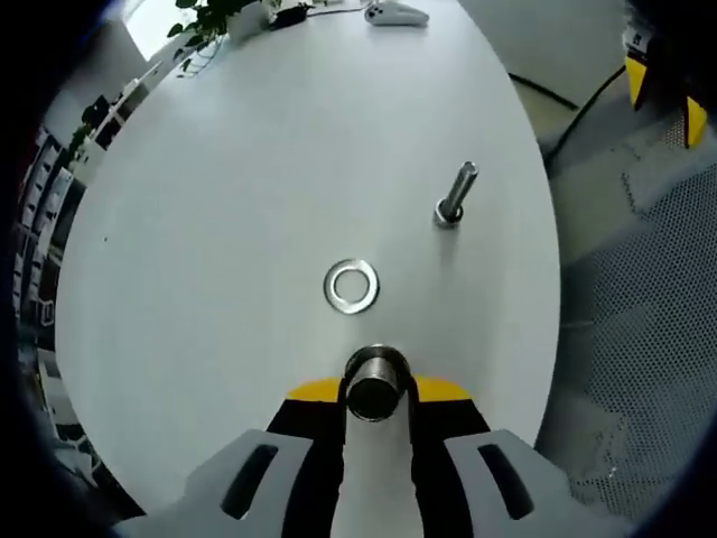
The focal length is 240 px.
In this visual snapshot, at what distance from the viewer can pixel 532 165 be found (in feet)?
0.593

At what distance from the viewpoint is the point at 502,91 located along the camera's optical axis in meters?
0.215

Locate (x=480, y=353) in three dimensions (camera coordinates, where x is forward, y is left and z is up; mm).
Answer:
(144, -73, -55)

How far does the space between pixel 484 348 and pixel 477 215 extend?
99mm

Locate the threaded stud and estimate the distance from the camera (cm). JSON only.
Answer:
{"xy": [456, 197], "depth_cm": 13.1}

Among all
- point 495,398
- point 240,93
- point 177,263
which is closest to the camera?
point 495,398

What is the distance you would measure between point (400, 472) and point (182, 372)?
199 mm

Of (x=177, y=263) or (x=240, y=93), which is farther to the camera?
(x=240, y=93)

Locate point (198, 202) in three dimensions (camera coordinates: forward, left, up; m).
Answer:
(0.188, 0.180, 0.073)

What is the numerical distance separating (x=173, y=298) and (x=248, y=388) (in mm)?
115

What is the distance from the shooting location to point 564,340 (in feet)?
0.498

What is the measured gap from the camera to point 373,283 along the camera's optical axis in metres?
0.158

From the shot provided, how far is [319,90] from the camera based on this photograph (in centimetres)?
22.1

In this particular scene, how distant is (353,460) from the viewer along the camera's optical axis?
5.07 inches

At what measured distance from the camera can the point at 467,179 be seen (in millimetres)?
112

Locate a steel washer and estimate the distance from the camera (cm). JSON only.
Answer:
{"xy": [352, 285], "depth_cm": 16.0}

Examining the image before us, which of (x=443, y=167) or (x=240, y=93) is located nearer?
(x=443, y=167)

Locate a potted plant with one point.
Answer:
[214,17]

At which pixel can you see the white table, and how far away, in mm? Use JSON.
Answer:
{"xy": [225, 224], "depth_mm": 178}

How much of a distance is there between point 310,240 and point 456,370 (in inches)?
5.43

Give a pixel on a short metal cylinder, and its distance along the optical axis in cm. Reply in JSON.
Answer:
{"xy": [375, 380], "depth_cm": 7.9}

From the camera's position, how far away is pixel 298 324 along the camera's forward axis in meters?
0.155
